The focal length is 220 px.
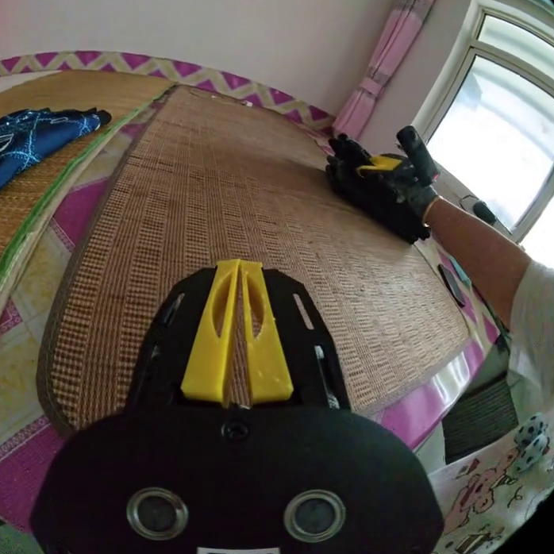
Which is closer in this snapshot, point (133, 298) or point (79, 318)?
point (79, 318)

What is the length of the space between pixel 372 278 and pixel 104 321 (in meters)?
0.43

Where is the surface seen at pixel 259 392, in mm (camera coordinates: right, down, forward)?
(-4, 35, 64)

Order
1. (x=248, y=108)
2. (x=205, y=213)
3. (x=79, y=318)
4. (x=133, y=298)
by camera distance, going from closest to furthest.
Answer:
(x=79, y=318), (x=133, y=298), (x=205, y=213), (x=248, y=108)

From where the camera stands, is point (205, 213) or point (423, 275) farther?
point (423, 275)

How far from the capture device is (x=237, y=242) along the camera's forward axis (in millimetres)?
314

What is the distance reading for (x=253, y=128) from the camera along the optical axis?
2.756 ft

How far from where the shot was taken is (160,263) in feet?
0.76

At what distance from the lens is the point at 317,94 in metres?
1.55

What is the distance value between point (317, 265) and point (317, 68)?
2.00m

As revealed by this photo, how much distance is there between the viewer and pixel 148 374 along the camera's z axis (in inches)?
2.44

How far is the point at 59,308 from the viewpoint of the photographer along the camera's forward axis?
0.465 ft

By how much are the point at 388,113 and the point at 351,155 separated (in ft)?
4.58

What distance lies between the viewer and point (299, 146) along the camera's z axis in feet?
3.08

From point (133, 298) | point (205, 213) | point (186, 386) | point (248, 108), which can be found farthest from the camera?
point (248, 108)

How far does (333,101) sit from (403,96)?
65.0cm

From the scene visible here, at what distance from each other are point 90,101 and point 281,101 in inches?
62.06

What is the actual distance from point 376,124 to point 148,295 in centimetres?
203.3

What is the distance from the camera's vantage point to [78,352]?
0.13 meters

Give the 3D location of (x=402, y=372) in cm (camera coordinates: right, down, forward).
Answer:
(19.2, 14.5, 30.0)

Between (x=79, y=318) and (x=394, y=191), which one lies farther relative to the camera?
(x=394, y=191)

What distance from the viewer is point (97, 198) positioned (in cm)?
24.6

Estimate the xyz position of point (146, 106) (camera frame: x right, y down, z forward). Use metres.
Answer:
(-0.457, -0.620, 0.573)
